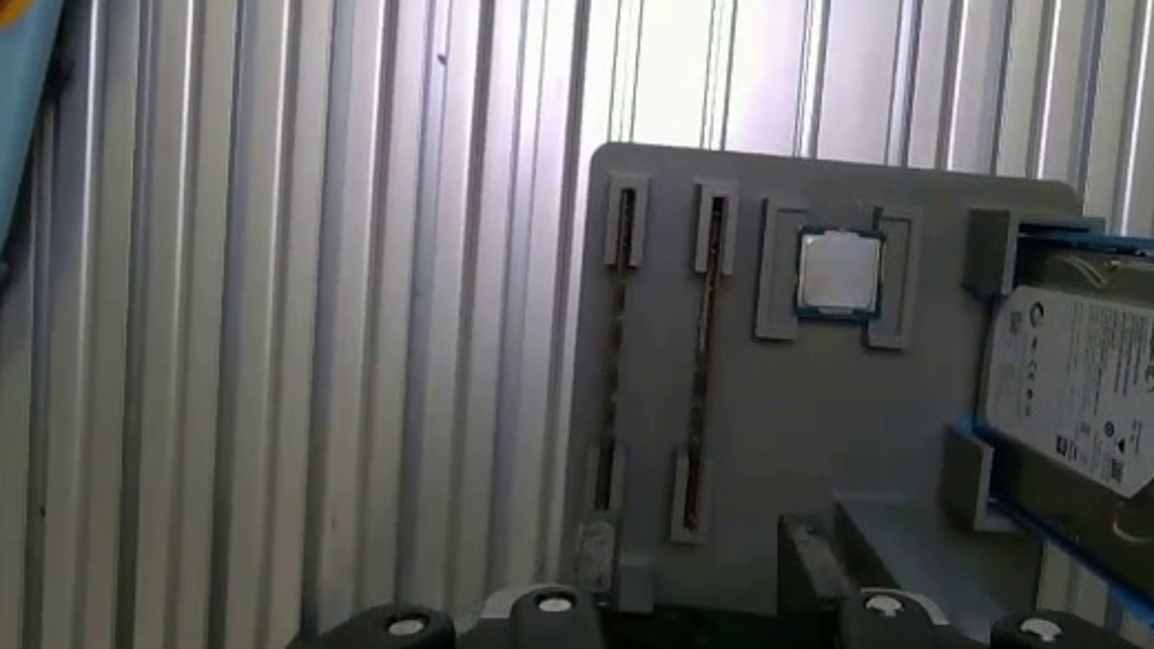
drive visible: true
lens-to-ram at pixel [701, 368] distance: 36 cm
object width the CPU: 3 cm
